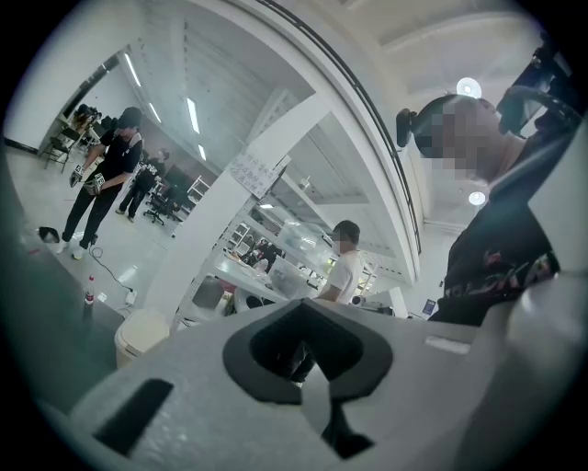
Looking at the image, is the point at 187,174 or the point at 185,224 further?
the point at 187,174

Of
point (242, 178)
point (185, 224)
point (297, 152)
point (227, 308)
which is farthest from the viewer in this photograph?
point (297, 152)

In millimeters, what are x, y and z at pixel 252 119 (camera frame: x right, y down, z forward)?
(-782, -2039, 1965)

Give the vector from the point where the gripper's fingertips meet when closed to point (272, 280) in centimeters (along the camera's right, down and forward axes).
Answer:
(-27.8, 45.5, 138.5)

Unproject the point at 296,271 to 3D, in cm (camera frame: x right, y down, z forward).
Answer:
(-0.3, 38.8, 141.7)

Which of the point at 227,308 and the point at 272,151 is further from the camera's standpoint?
the point at 227,308

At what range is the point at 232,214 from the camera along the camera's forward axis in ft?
2.604

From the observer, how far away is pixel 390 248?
313.8cm

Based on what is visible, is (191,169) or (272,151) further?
(191,169)

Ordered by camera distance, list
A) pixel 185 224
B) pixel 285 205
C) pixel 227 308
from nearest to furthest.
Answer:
pixel 185 224 → pixel 227 308 → pixel 285 205

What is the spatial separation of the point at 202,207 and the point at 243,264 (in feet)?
2.647

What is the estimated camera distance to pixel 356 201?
2141mm

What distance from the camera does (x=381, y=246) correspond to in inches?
133.65

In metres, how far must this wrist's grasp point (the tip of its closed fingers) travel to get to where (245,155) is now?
0.913

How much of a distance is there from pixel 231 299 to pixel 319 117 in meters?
1.835

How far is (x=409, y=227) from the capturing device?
2.149 meters

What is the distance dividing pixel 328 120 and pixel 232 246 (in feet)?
13.310

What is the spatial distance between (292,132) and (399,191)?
1723 mm

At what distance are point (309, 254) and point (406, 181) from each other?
2724 mm

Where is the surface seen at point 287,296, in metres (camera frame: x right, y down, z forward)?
(-0.093, 0.612, 1.298)

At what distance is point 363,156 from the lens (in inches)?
52.07

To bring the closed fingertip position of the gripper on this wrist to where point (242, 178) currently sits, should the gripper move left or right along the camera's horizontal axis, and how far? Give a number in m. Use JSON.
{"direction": "left", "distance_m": 0.341}

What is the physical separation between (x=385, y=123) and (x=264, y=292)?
3.250 metres

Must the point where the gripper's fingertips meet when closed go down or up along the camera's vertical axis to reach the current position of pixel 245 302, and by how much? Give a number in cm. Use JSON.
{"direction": "down", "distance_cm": 53.6}

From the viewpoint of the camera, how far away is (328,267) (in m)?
1.406

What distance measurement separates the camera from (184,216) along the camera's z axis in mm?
4072

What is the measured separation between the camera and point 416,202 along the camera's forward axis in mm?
3521
